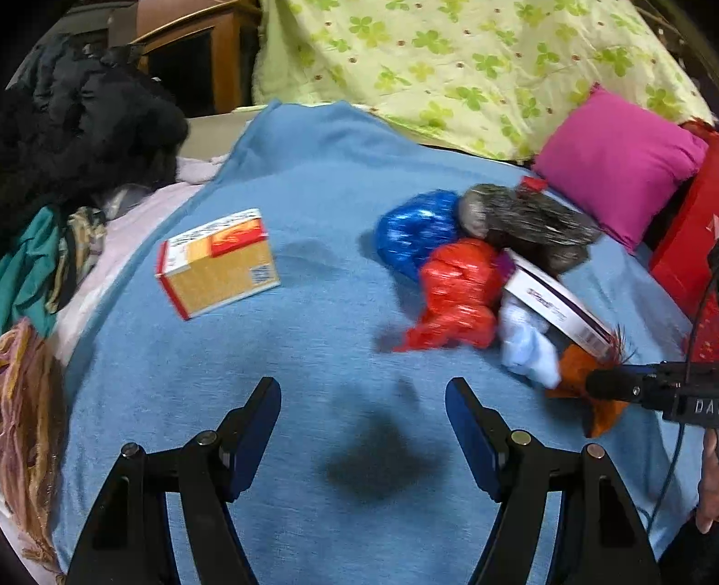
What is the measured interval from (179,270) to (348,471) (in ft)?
0.497

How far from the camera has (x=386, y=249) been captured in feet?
0.710

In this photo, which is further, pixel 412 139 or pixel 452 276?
pixel 412 139

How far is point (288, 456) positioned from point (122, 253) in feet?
0.963

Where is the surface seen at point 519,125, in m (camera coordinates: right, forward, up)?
(0.494, 0.645, 0.527)

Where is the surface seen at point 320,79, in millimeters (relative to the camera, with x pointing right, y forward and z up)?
(-119, 672, 662)

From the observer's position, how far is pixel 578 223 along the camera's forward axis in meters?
0.157

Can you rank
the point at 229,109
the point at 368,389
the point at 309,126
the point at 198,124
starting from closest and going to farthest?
the point at 368,389 < the point at 309,126 < the point at 198,124 < the point at 229,109

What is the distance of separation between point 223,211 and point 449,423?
314mm

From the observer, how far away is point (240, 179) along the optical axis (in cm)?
37.2

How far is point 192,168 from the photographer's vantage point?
16.09 inches

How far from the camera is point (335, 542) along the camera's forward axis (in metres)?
0.090

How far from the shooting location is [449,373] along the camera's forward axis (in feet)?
0.520

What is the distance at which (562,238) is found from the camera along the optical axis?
0.152 meters

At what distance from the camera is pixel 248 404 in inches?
3.48

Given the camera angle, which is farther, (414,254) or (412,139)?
(412,139)

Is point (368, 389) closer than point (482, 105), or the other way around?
point (368, 389)

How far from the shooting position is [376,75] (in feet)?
1.909

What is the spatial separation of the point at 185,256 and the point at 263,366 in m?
0.088

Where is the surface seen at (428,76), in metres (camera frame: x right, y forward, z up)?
(0.206, 0.628, 0.646)

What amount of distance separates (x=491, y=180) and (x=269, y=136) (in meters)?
0.397

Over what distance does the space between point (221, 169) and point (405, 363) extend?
0.410 meters

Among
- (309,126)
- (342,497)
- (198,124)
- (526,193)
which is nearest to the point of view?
(342,497)
